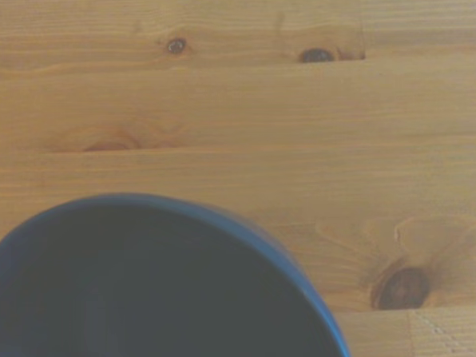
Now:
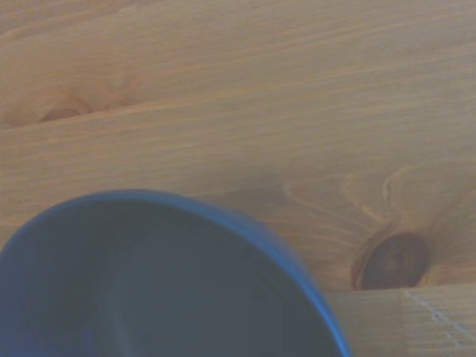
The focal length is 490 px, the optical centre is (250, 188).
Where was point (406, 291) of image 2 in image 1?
[413, 312]
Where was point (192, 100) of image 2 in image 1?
[238, 148]
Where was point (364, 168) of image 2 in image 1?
[380, 215]
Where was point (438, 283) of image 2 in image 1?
[435, 306]
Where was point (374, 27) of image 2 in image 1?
[386, 114]
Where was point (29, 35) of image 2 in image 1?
[79, 73]
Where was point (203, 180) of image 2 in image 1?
[245, 215]
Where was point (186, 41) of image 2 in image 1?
[234, 101]
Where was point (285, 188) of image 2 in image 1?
[317, 226]
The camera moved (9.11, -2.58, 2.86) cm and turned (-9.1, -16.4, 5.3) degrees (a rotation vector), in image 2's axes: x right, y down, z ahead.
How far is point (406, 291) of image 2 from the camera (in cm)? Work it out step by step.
In image 1: (413, 312)
Lens distortion: small
Corrected for the turn = (413, 312) rotated by (9.1, 16.4, -5.3) degrees = (592, 220)
Shift in x = 592 - 406 = 186 px
Pixels from centre = 592 - 250 = 342 px
Depth = (focal length * move right - pixels from centre * move ahead) / shift = (490 * 9.11 - 342 * 2.86) / 186 = (4463.9 - 978.12) / 186 = 3485.78 / 186 = 18.7 cm
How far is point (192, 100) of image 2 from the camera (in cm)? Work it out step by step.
In image 1: (238, 148)
Lens distortion: small
Corrected for the turn = (238, 148) rotated by (9.1, 16.4, -5.3) degrees = (375, 59)
Shift in x = 375 - 192 = 183 px
Pixels from centre = 375 - 250 = 125 px
Depth = (focal length * move right - pixels from centre * move ahead) / shift = (490 * 9.11 - 125 * 2.86) / 183 = (4463.9 - 357.5) / 183 = 4106.4 / 183 = 22.4 cm
